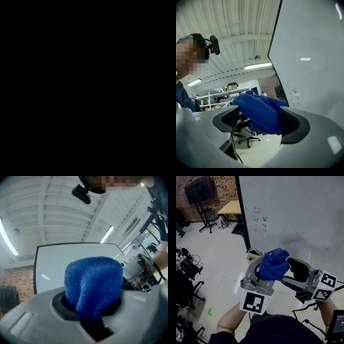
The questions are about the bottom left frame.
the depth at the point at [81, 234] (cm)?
174.4
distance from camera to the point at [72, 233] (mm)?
1570
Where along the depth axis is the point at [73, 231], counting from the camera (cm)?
151.7
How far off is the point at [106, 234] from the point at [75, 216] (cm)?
125.4
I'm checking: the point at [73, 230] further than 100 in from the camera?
No
